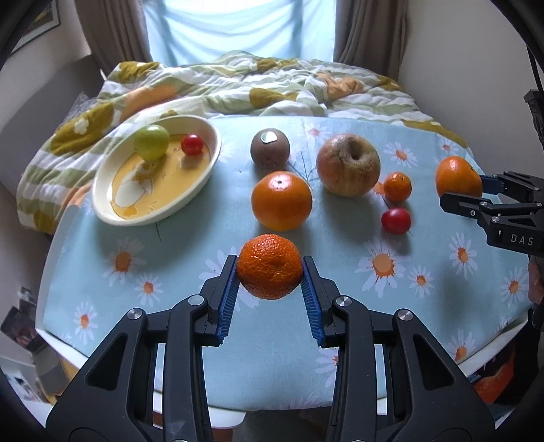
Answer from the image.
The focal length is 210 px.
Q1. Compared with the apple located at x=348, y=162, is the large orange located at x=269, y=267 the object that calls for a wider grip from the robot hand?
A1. no

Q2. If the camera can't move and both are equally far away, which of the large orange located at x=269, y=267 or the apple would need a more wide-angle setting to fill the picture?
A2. the apple

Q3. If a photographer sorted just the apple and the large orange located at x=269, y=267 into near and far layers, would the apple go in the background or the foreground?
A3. the background

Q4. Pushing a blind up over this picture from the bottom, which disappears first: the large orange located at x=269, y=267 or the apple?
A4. the large orange

